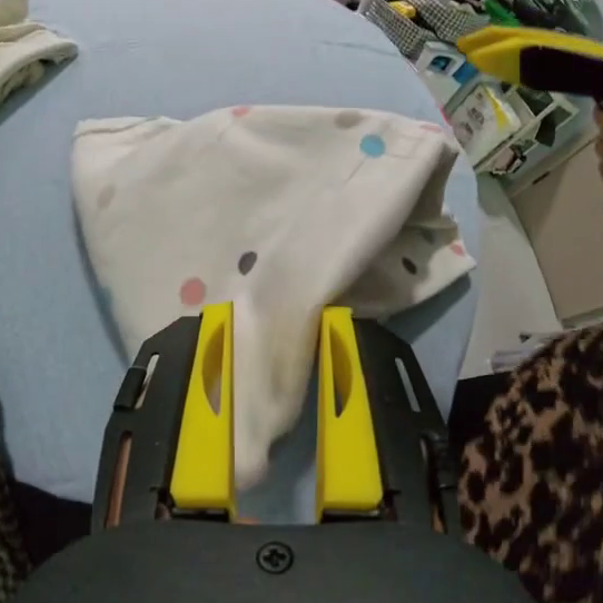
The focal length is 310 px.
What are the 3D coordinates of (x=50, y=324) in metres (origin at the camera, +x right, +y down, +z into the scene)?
(-0.239, 0.020, 0.240)

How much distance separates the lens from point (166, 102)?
0.34m

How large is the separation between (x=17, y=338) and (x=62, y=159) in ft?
0.71

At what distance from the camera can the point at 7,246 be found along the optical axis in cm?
24.0

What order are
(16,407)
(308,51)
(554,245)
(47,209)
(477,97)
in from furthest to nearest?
(554,245)
(477,97)
(308,51)
(47,209)
(16,407)

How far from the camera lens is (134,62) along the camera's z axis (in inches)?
13.54

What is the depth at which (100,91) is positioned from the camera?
1.042ft

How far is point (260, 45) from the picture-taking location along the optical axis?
16.33 inches

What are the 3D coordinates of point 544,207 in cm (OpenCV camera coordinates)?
(177.3, -68.7, 185.0)

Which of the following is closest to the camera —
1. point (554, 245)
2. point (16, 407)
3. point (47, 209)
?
point (16, 407)

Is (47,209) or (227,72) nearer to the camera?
(47,209)

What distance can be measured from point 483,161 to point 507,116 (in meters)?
0.39

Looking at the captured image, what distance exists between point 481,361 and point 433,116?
58.70 inches

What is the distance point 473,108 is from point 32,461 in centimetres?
221.8

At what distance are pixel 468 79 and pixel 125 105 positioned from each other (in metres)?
1.85

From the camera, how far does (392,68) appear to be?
0.52 metres

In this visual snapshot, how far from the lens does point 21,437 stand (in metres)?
0.20

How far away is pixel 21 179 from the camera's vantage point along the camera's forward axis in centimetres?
26.0

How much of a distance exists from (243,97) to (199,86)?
63 millimetres

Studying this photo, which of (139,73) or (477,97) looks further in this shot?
(477,97)

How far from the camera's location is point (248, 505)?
0.25 metres

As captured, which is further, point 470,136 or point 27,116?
point 470,136

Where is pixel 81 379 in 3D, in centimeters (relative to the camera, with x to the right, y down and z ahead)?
(-20.0, 7.1, 23.7)
